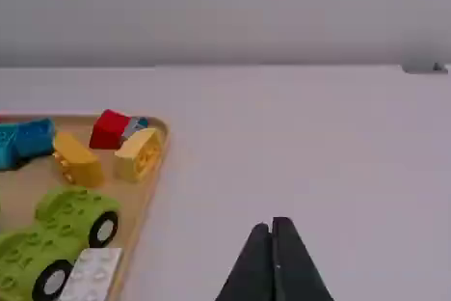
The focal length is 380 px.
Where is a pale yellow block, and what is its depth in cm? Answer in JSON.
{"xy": [139, 153], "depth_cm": 35.2}
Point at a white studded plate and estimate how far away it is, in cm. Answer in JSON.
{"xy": [83, 289], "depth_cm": 25.9}
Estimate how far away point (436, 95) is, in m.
0.499
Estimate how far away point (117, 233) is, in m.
0.306
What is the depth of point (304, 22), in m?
0.563
